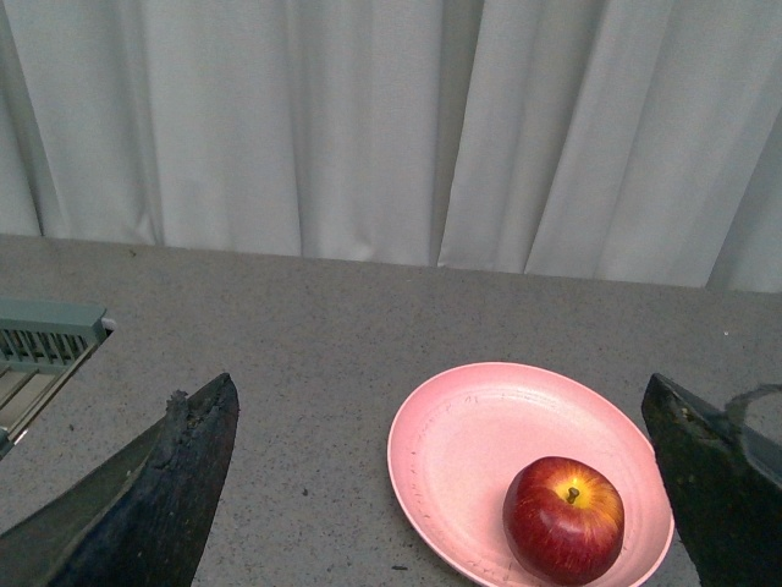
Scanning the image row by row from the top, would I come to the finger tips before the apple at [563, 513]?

Yes.

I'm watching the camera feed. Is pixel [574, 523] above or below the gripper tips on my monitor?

In the photo, pixel [574, 523] is below the gripper tips.

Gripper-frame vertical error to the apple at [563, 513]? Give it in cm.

In the tool frame, the vertical correction needed to align with the apple at [563, 513] is 20.1cm down.

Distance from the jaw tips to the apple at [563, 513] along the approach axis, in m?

Roughly 0.118m ahead of the tips.

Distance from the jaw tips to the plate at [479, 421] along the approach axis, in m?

Roughly 0.261m ahead of the tips.

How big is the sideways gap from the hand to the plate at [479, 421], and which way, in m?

It's 0.074m to the right.

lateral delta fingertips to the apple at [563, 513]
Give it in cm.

Roughly 9.9cm to the right for the apple at [563, 513].

